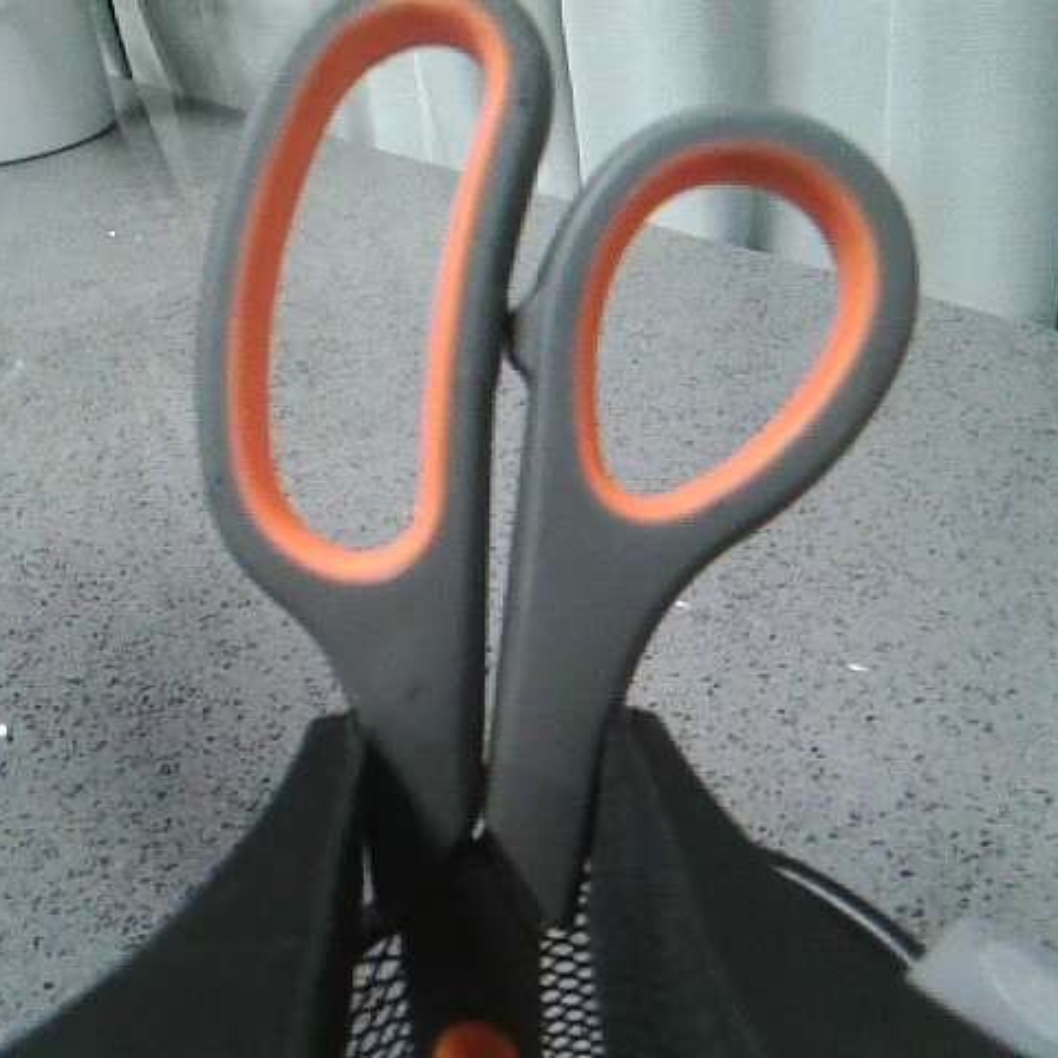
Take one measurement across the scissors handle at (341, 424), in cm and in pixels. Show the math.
Real span ≈ 2.8 cm
Edges: (198, 410), (487, 440)
Span in pixels = √((487 − 198)² + (440 − 410)²) = 291 px
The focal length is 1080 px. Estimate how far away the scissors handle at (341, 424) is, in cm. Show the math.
Depth = focal length × real span / span in pixels = 1080 × 2.8 / 291 = 10.4 cm
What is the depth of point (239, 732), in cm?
30.6
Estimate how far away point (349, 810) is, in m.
0.092
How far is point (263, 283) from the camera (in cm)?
10.2
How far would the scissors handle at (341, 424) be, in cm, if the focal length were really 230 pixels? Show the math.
Depth = focal length × real span / span in pixels = 230 × 2.8 / 291 = 2.2 cm
